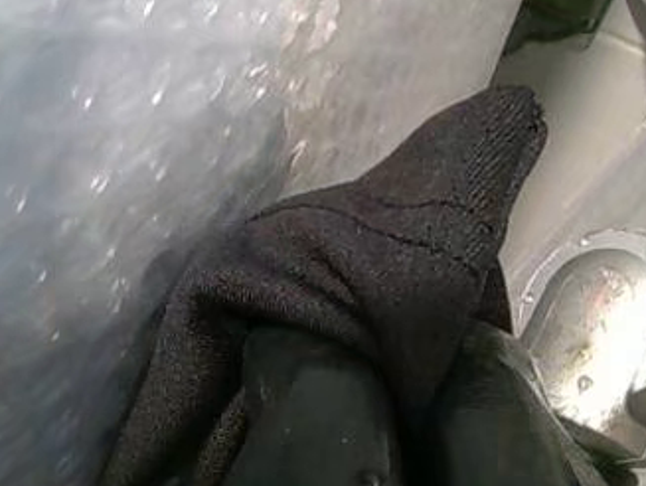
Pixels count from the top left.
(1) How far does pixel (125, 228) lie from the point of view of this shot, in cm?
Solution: ~8.1 centimetres
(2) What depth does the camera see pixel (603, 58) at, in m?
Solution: ~0.470 metres
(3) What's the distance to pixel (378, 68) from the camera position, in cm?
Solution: ~12.5 centimetres
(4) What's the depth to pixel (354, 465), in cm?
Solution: ~6.5 centimetres
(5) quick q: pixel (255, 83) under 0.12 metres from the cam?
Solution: yes
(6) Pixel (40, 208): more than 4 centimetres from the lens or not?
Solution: yes
